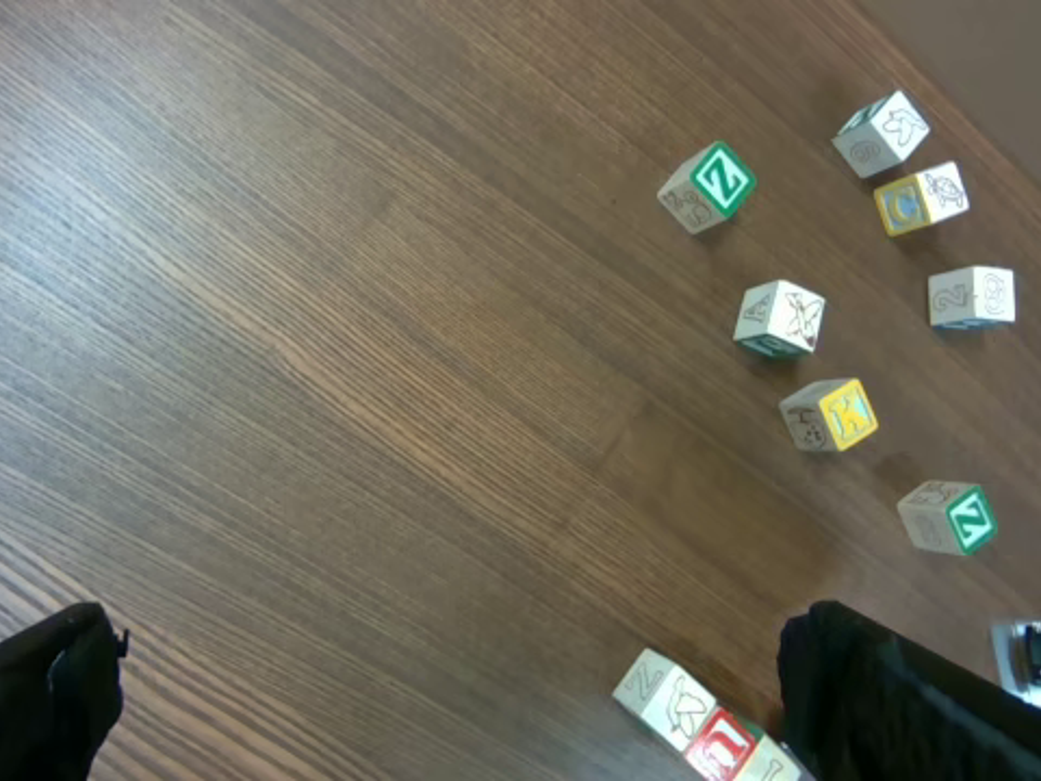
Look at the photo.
Ignore everything else; how wide is the pale cube at (779, 311)? Reply in plain English.
Answer: The pale cube at (779, 311): about 38 mm.
Where along the depth axis is the pale cube at (779, 311), counting from the camera? Reply in plain English.
Answer: Close to 358 mm.
What's the camera depth reading for the neighbour cube at (885, 129)? Reply in plain English.
Answer: It's 385 mm away.
